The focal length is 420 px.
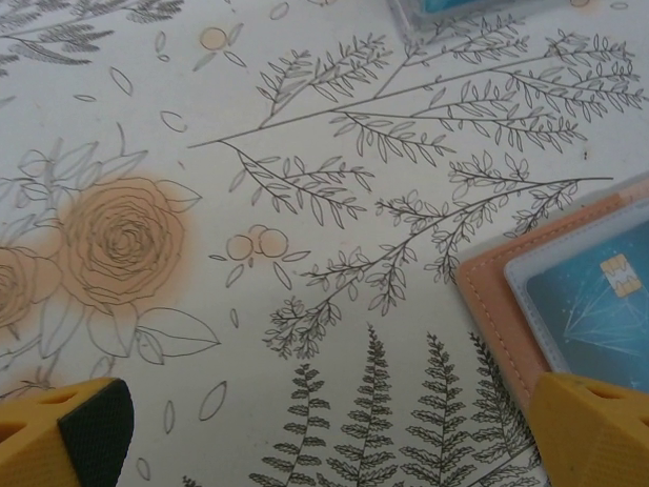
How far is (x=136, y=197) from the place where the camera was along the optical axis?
134 mm

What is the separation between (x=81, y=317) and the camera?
12.6 centimetres

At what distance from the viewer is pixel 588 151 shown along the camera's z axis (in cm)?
13.8

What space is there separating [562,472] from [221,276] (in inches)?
3.89

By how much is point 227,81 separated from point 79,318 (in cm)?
9.1

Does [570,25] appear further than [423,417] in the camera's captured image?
Yes

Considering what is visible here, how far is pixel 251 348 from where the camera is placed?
0.407ft

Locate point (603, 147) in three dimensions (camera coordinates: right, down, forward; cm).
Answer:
(9.3, -3.2, 13.8)

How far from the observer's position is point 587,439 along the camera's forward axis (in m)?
0.07

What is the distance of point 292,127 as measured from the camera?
13.9 centimetres

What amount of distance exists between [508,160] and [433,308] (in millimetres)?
56

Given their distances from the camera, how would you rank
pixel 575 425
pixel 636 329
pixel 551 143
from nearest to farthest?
1. pixel 575 425
2. pixel 636 329
3. pixel 551 143

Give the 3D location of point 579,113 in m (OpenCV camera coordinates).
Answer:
(0.087, -0.044, 0.140)

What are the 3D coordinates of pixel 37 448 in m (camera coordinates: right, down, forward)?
(-0.046, 0.033, 0.066)

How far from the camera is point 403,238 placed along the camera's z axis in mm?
131

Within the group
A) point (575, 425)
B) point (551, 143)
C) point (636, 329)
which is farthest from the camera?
point (551, 143)

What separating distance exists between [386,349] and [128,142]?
0.11 m

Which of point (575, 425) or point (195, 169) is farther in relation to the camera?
point (195, 169)

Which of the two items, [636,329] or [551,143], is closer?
[636,329]

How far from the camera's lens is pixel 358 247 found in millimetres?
131

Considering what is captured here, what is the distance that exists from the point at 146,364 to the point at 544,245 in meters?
0.12

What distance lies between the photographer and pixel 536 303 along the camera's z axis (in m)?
0.12

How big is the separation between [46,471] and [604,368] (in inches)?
5.22
